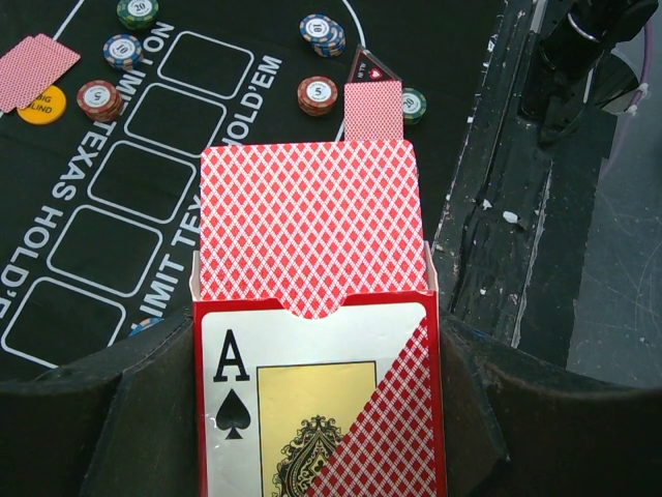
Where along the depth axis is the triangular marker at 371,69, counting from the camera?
From the lens, the triangular marker at 371,69 is about 47 cm away.
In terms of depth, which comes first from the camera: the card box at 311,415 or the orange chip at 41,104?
Depth-wise, of the card box at 311,415 and the orange chip at 41,104, the nearer is the card box.
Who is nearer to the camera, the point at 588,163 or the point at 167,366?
Of the point at 167,366 and the point at 588,163, the one nearer the lens is the point at 167,366.
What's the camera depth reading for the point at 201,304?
The point at 201,304 has a depth from the camera of 11 cm.
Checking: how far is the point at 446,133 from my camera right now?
Measured from the camera, the point at 446,133 is 46 cm away.
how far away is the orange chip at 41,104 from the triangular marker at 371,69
The distance of the triangular marker at 371,69 from the orange chip at 41,104 is about 36 cm.
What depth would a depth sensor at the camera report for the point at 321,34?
The estimated depth of the point at 321,34 from the camera is 46 cm.
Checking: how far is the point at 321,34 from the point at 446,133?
A straight line from the point at 321,34 to the point at 446,133 would be 18 cm long.
